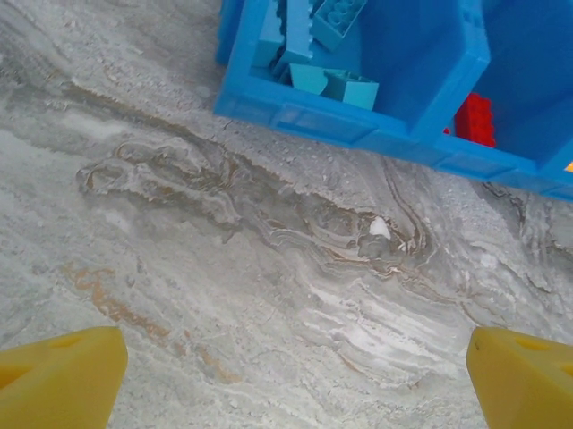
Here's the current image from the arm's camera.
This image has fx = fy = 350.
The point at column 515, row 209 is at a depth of 38.3 centimeters.
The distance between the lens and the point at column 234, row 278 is 23.7 centimeters.
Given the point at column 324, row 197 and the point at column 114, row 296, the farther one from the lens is the point at column 324, row 197.
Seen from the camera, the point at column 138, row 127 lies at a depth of 23.7 centimeters.
